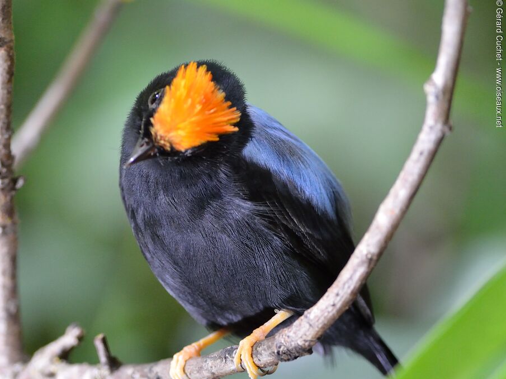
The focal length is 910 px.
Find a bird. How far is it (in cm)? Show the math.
Pixel: (236, 217)
Edges: (154, 78), (383, 373)
Size in the image = sqrt((383 - 154)^2 + (373 - 78)^2) = 373 px
Actual size: about 8.8 cm
Depth = focal length * actual size / size in the image = 910 * 8.8 / 373 = 21.5 cm
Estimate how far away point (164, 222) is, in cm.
21.2
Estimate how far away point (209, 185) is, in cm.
20.8
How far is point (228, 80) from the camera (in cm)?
19.6
